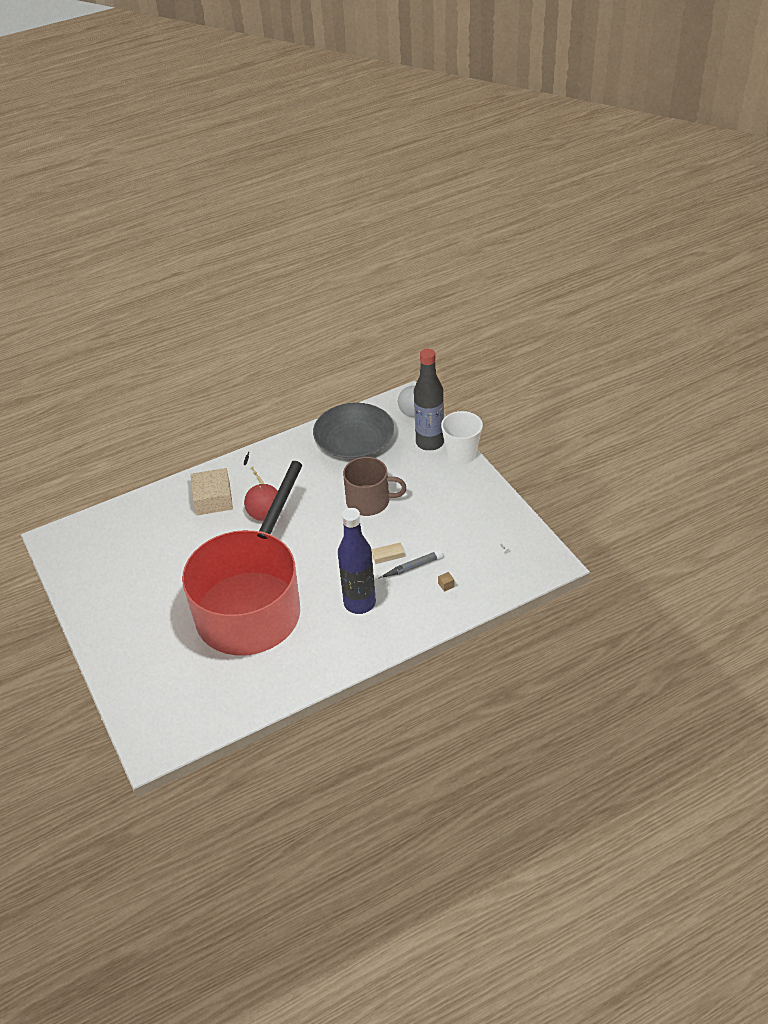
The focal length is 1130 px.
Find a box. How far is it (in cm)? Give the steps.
Location: (211, 491)
Edges: (208, 471), (214, 512)
Size in the image = sqrt((214 - 208)^2 + (512 - 471)^2) = 41 px
Physical size ≈ 8.6 cm
Depth = focal length * physical size / size in the image = 1130 * 8.6 / 41 = 237.0 cm
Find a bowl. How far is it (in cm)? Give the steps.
Location: (353, 430)
Edges: (313, 431), (393, 431)
Size in the image = 393 - 313 = 80 px
Physical size ≈ 16.8 cm
Depth = focal length * physical size / size in the image = 1130 * 16.8 / 80 = 237.3 cm
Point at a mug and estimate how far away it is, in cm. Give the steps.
Location: (373, 478)
Edges: (346, 465), (387, 505)
Size in the image = sqrt((387 - 346)^2 + (505 - 465)^2) = 57 px
Physical size ≈ 11.3 cm
Depth = focal length * physical size / size in the image = 1130 * 11.3 / 57 = 224.0 cm
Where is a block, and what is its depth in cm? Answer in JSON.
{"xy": [388, 553], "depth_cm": 213.5}
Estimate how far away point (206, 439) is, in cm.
353.3
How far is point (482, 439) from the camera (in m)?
3.470
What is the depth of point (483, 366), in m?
3.716
